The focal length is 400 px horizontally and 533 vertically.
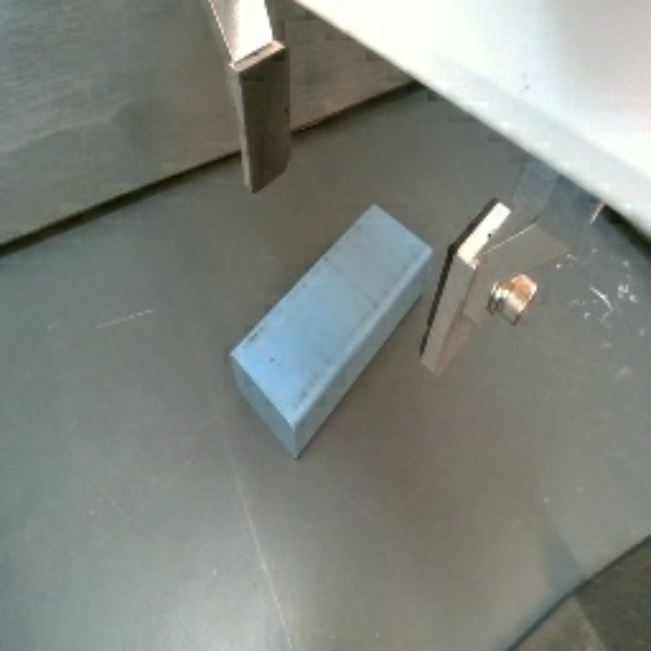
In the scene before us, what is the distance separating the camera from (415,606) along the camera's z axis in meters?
0.153

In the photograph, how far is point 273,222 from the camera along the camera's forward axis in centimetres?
24.7

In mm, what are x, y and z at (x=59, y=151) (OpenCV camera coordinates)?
(-152, -78, 232)

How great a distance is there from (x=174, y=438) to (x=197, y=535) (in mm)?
36

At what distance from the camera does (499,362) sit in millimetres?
202

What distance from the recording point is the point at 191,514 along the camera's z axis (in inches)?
6.63

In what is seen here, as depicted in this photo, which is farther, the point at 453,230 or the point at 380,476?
the point at 453,230

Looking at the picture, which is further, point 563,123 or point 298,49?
point 298,49

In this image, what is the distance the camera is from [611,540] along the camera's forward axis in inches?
6.43

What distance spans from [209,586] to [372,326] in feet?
0.346

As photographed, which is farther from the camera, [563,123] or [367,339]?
[367,339]

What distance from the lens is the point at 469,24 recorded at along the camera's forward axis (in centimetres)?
6.6

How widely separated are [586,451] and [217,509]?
0.167m

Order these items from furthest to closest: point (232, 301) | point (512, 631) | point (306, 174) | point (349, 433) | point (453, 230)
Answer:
point (306, 174) → point (453, 230) → point (232, 301) → point (349, 433) → point (512, 631)

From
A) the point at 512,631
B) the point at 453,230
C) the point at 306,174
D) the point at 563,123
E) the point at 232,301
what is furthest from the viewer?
the point at 306,174

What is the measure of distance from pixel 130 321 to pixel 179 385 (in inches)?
1.71

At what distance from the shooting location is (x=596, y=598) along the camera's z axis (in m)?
0.143

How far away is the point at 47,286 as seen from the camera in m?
0.224

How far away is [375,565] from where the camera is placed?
0.160m

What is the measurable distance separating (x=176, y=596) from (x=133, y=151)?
0.638 feet

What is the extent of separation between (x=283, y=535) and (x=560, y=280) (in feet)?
0.608

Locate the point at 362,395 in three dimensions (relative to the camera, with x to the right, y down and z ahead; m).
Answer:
(0.022, 0.024, 0.193)

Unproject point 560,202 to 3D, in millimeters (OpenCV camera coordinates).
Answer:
(56, -22, 91)
